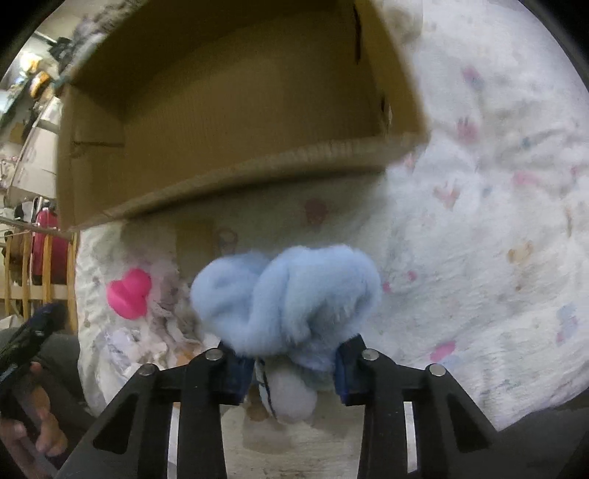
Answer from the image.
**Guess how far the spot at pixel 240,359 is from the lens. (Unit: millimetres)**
83

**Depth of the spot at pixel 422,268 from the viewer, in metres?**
0.111

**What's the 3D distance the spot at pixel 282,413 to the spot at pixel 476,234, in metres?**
0.144

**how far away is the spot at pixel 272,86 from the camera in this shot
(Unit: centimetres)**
14.8

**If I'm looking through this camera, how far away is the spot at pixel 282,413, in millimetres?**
87

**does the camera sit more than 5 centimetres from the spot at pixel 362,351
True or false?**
True.

